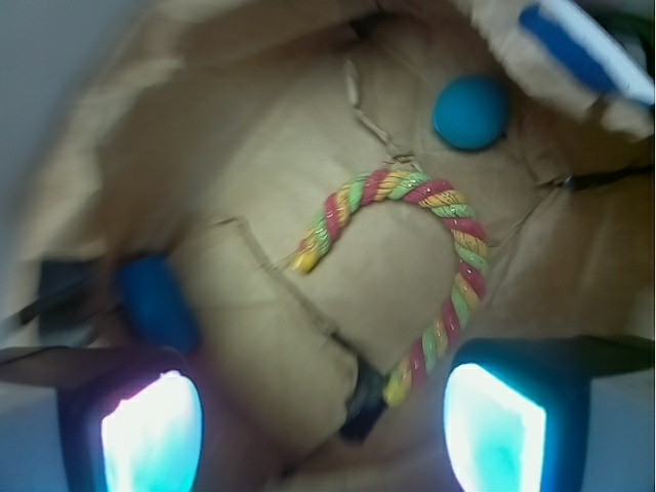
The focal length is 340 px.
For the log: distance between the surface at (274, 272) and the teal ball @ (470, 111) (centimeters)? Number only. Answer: 14.3
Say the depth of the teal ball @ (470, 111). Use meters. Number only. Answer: 0.175
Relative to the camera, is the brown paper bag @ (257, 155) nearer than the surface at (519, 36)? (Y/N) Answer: N
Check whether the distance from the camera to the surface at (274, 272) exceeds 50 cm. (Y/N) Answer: N
